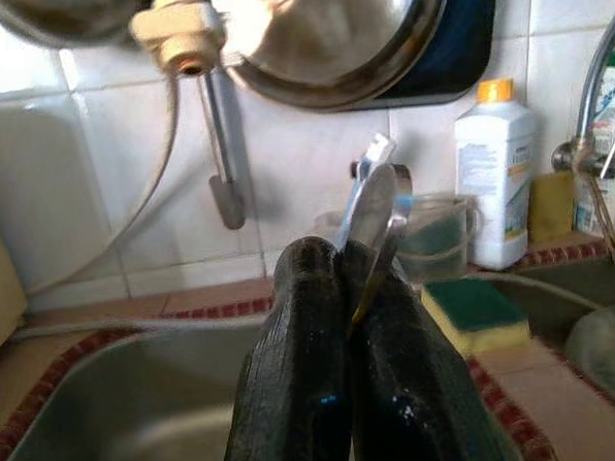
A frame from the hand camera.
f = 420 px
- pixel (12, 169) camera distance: 18.9 inches.
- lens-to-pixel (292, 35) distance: 17.0 inches.
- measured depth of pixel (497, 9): 20.4 inches.
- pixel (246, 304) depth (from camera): 20.1 inches.
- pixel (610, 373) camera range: 18.5 inches.
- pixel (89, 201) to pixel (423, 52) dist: 17.2 inches.
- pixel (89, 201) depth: 19.9 inches.
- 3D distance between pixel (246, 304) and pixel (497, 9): 19.1 inches.
